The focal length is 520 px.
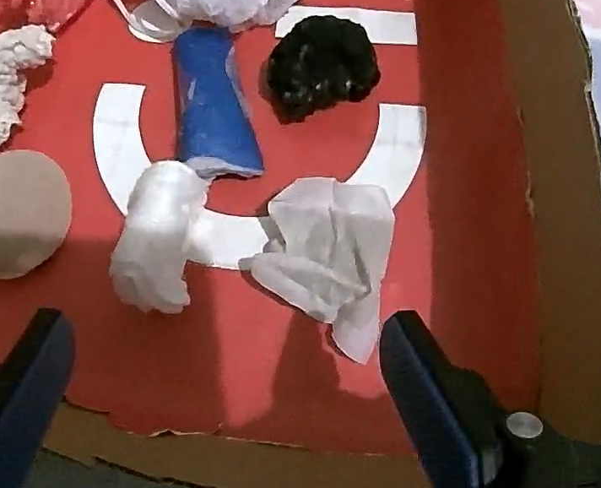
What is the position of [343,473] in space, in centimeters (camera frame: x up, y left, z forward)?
(-6.3, -1.4, 13.4)

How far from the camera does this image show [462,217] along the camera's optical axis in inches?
7.16

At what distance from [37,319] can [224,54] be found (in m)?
0.141

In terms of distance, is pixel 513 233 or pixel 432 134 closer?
pixel 513 233

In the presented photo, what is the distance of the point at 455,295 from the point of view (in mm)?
173

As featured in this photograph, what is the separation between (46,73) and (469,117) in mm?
186

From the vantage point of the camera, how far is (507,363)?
0.485 ft

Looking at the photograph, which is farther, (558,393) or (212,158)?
(212,158)

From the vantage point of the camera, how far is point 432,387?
9.0cm

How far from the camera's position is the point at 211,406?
6.36 inches

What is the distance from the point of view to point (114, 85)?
0.678ft

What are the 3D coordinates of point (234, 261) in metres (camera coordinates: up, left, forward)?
(-0.006, 0.023, 0.181)

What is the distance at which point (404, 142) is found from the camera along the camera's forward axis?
7.84 inches

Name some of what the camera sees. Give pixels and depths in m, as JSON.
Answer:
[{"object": "crumpled white tissue", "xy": [330, 252], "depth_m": 0.167}]

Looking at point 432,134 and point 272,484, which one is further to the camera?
point 432,134

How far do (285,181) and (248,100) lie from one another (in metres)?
0.041

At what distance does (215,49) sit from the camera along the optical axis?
20.0 cm

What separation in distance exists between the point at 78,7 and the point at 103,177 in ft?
0.310
